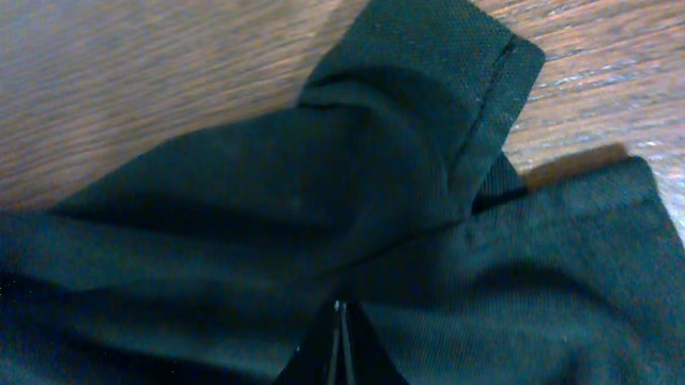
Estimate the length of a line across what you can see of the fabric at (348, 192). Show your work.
Physical size: about 19.1 cm
Endpoints: (78, 192), (657, 192)
Apparent size = 657 - 78 = 579 px
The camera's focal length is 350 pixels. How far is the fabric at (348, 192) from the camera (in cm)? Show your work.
Distance from the camera = focal length * physical size / apparent size = 350 * 19.1 / 579 = 11.5 cm
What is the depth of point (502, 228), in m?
0.095
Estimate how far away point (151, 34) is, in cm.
12.0
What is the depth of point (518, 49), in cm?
8.8
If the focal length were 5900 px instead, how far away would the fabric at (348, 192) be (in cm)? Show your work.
Distance from the camera = focal length * physical size / apparent size = 5900 * 19.1 / 579 = 194.6 cm
